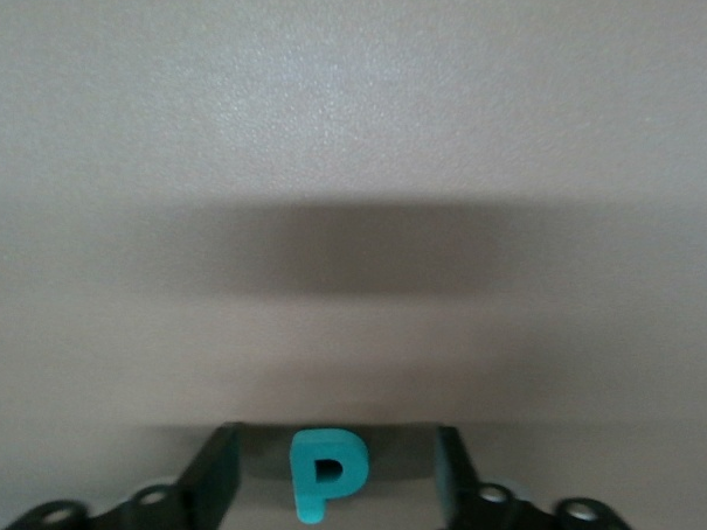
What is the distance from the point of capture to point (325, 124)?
13.4 cm

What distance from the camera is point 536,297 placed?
0.468 ft

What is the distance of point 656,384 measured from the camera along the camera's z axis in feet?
0.483

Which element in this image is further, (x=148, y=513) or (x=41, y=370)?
(x=41, y=370)

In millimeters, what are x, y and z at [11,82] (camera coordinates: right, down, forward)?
(-100, -53, 135)

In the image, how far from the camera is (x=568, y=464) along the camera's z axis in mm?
154

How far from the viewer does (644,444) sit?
15.2 cm

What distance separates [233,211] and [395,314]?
60 millimetres

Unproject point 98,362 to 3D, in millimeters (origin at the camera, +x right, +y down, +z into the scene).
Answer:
(-85, 33, 151)

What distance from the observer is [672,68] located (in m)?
0.128

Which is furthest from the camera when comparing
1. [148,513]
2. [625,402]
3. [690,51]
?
[625,402]

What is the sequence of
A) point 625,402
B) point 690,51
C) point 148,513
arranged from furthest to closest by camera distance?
point 625,402 → point 690,51 → point 148,513

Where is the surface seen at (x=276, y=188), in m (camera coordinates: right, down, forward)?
(-0.023, -0.023, 0.138)

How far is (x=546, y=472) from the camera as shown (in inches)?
6.10

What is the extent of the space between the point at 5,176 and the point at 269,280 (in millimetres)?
86

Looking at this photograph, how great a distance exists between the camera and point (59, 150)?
138mm

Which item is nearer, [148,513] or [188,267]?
[148,513]

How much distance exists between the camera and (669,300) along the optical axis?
14.2 centimetres

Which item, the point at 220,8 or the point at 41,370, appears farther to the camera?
the point at 41,370

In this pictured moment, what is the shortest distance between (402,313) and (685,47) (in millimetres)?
112

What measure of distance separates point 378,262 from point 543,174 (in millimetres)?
57

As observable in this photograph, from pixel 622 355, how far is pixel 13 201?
0.200 metres
